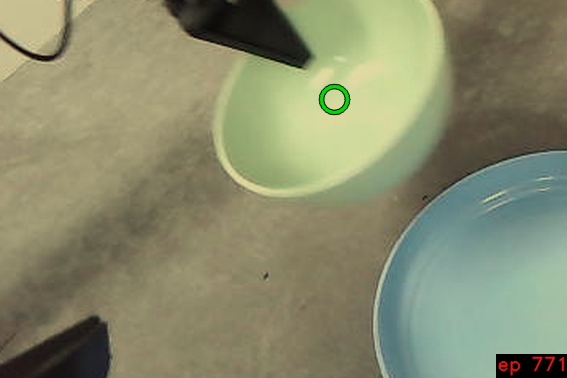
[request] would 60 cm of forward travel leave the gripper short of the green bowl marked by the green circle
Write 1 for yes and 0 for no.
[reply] 0
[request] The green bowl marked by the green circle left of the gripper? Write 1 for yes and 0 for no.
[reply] 1
